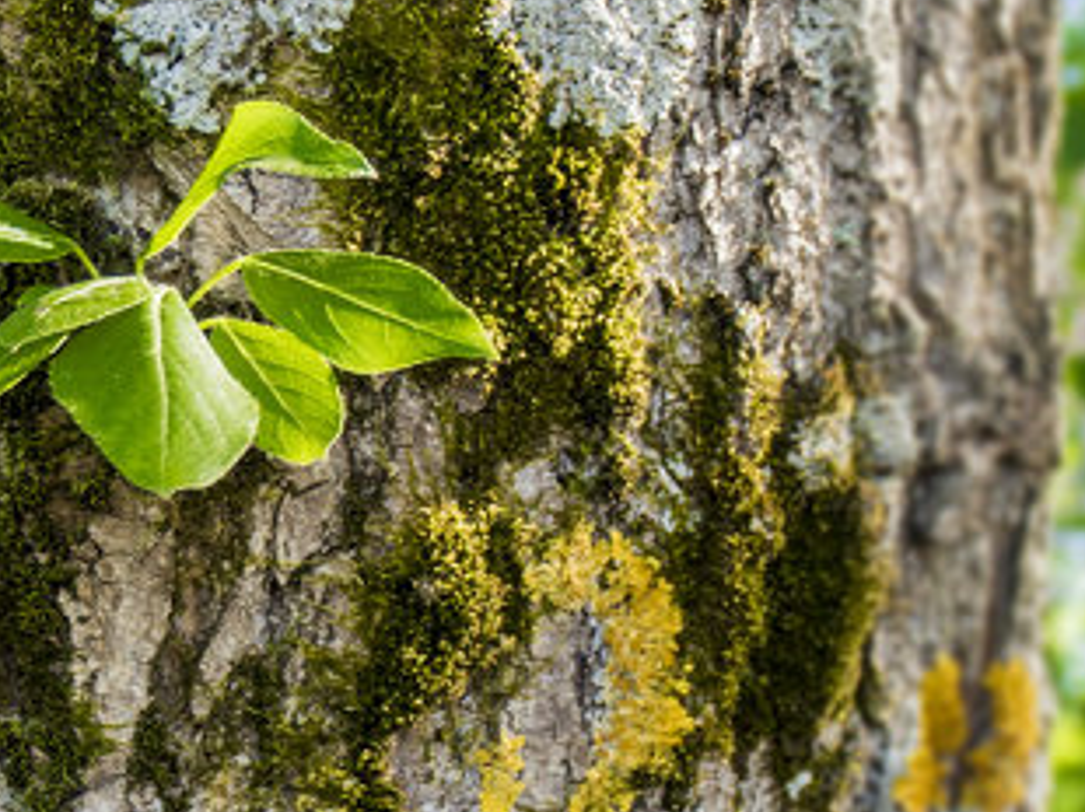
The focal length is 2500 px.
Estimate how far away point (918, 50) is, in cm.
45.4
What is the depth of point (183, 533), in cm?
40.0
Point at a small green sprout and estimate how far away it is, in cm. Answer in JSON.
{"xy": [162, 341], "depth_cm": 36.6}
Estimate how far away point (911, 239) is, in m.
0.452
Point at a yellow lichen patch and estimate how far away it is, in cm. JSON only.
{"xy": [631, 663], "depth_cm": 41.5}
